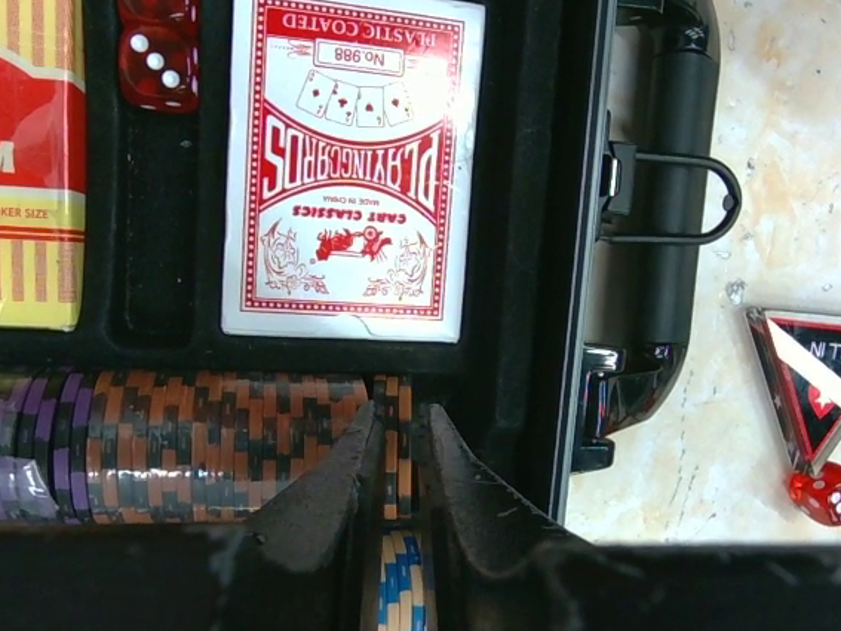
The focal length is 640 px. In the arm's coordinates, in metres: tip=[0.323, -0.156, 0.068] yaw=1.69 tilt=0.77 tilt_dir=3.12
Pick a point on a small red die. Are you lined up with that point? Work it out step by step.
Small red die: at (826, 492)
Spot straight below the gripper: (392, 406)
Error right in the image ≈ 0.163 m
Error up in the image ≈ -0.044 m
Image right, in the arm's axes = (cos(yaw), sin(yaw)) = (cos(1.69), sin(1.69)) = (-0.119, 0.993)
Image up, in the arm's axes = (-sin(yaw), cos(yaw)) = (-0.993, -0.119)
Move = error right × image right + error up × image up = 0.163 × (-0.119, 0.993) + (-0.044) × (-0.993, -0.119) = (0.024, 0.167) m
Target = tip + move = (0.323, -0.156) + (0.024, 0.167) = (0.347, 0.011) m
Length of the move = √(0.024² + 0.167²) = 0.169 m
Lined up (within 0.02 m)? 0.169 ≥ 0.02, so no
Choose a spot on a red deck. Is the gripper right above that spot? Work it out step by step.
Red deck: at (349, 161)
Spot straight below the gripper: (392, 406)
Error right in the image ≈ -0.010 m
Error up in the image ≈ 0.064 m
Image right, in the arm's axes = (cos(yaw), sin(yaw)) = (cos(1.69), sin(1.69)) = (-0.119, 0.993)
Image up, in the arm's axes = (-sin(yaw), cos(yaw)) = (-0.993, -0.119)
Move = error right × image right + error up × image up = -0.010 × (-0.119, 0.993) + 0.064 × (-0.993, -0.119) = (-0.062, -0.018) m
Target = tip + move = (0.323, -0.156) + (-0.062, -0.018) = (0.261, -0.174) m
Length of the move = √((-0.062)² + (-0.018)²) = 0.065 m
Lined up (within 0.02 m)? 0.065 ≥ 0.02, so no
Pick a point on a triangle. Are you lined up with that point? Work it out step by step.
Triangle: at (823, 368)
Spot straight below the gripper: (392, 406)
Error right in the image ≈ 0.164 m
Error up in the image ≈ 0.000 m
Image right, in the arm's axes = (cos(yaw), sin(yaw)) = (cos(1.69), sin(1.69)) = (-0.119, 0.993)
Image up, in the arm's axes = (-sin(yaw), cos(yaw)) = (-0.993, -0.119)
Move = error right × image right + error up × image up = 0.164 × (-0.119, 0.993) + 0.000 × (-0.993, -0.119) = (-0.020, 0.163) m
Target = tip + move = (0.323, -0.156) + (-0.020, 0.163) = (0.303, 0.007) m
Length of the move = √((-0.020)² + 0.163²) = 0.164 m
Lined up (within 0.02 m)? 0.164 ≥ 0.02, so no
